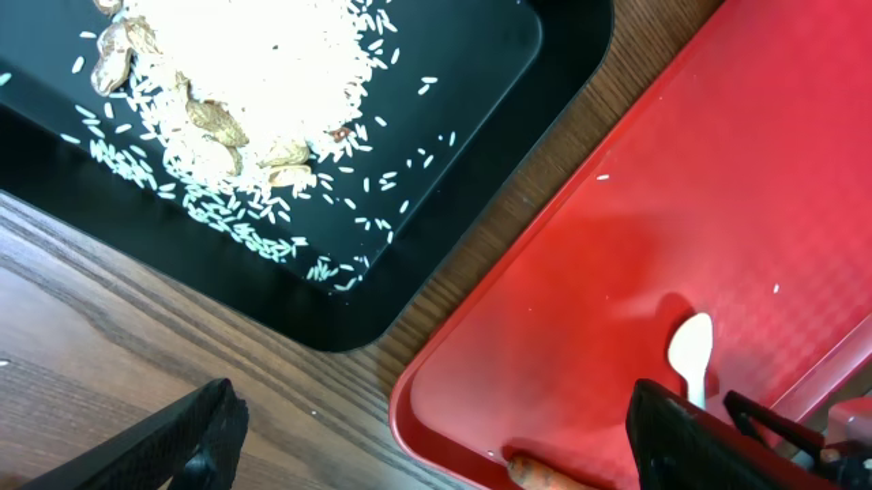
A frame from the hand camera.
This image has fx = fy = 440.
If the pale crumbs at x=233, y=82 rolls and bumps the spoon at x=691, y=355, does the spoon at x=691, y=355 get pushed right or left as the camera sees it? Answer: Right
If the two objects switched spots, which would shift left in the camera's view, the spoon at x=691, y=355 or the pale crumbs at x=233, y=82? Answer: The spoon
